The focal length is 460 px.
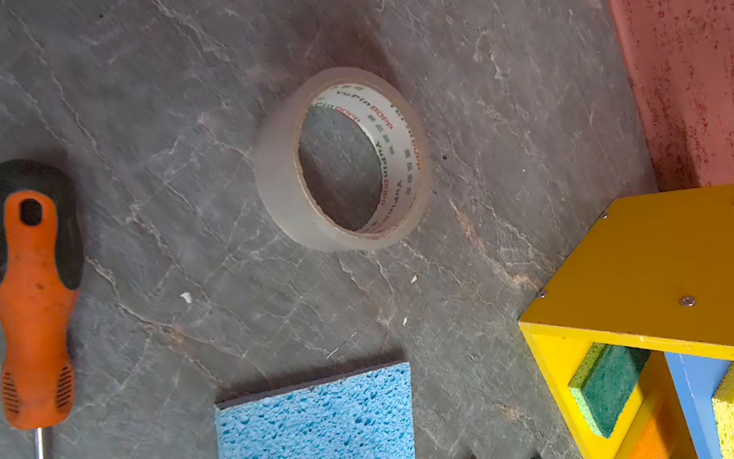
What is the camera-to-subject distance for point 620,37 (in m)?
0.494

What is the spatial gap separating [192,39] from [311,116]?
6.7 cm

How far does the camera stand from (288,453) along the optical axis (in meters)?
0.269

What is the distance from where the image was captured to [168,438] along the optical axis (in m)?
0.255

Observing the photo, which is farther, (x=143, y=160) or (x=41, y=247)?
(x=143, y=160)

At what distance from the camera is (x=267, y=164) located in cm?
27.3

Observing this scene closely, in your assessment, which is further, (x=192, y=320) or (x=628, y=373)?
(x=628, y=373)

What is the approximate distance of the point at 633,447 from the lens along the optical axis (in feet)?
1.405

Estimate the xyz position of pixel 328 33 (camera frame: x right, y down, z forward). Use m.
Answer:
(-0.019, -0.112, 0.318)

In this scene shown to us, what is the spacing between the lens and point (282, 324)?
0.945 feet

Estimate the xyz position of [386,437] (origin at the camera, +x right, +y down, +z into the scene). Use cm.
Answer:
(1.3, 13.1, 30.0)

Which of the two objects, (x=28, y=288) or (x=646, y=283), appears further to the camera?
(x=646, y=283)

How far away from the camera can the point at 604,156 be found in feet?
1.527

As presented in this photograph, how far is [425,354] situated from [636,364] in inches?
10.36

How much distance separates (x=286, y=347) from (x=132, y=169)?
115mm

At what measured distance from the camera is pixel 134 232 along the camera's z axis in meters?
0.258

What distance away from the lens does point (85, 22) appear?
25.8 cm

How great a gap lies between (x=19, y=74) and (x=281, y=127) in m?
0.103

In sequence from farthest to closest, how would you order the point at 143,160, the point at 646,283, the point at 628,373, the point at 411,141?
the point at 628,373 > the point at 646,283 > the point at 411,141 > the point at 143,160

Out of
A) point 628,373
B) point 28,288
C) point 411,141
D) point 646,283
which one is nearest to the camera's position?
point 28,288

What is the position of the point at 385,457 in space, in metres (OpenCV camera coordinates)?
(0.012, 0.143, 0.298)

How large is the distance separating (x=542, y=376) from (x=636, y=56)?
0.371 metres

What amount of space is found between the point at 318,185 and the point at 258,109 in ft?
0.162
